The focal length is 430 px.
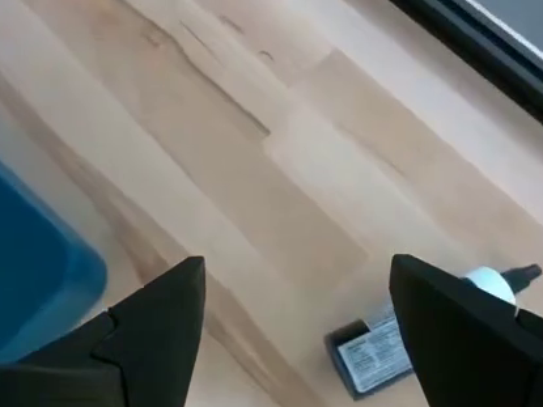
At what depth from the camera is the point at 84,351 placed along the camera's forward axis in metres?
0.060

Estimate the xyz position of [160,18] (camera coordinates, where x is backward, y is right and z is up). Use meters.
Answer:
(-0.294, -0.077, 0.128)

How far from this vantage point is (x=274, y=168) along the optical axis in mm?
264

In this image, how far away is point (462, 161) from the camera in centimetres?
26.2

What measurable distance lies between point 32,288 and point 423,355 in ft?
0.763

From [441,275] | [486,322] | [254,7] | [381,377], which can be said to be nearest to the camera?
[486,322]

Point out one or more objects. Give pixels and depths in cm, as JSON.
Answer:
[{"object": "small bottle", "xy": [376, 355], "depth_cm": 20.3}]

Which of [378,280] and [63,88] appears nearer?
[378,280]

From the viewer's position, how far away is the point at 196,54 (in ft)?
0.939

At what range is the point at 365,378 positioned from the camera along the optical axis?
200 mm

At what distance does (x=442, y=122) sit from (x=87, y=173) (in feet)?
0.742

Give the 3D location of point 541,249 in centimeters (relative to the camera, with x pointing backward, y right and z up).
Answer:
(-24.6, 15.6, -2.7)

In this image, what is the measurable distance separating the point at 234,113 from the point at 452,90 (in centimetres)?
14.1

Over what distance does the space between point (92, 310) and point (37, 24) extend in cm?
20.4

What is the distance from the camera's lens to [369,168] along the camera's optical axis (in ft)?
0.859

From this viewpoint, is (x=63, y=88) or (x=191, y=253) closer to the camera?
(x=191, y=253)

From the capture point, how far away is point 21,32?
294 millimetres

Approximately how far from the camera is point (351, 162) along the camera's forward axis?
0.864 ft
